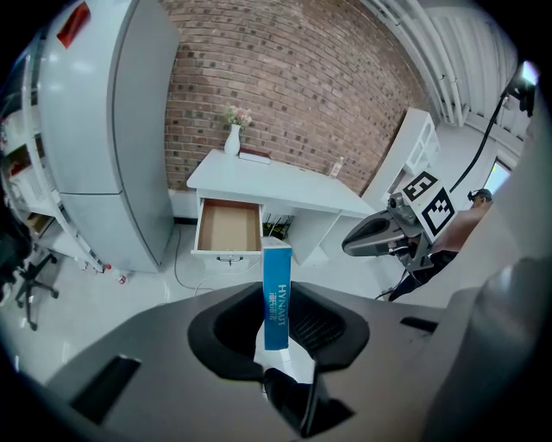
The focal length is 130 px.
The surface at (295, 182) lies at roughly 0.838 metres from the camera.
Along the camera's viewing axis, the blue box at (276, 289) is 0.098 metres out.
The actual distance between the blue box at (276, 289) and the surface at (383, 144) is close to 2.061 metres.
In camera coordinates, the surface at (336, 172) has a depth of 1.220 metres.
